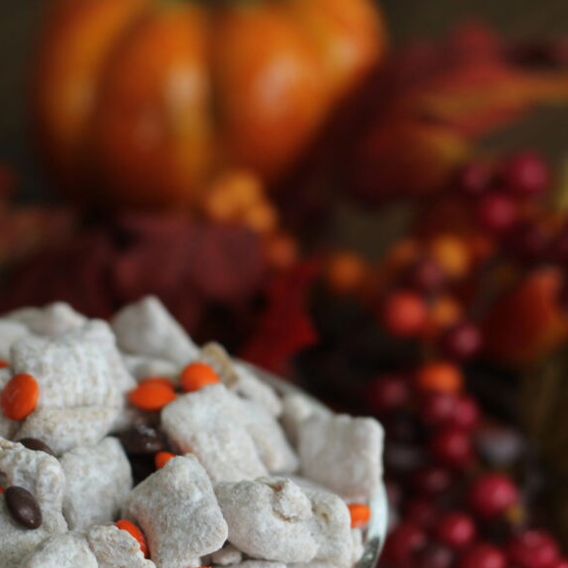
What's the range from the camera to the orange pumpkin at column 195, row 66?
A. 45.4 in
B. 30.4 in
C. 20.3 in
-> C
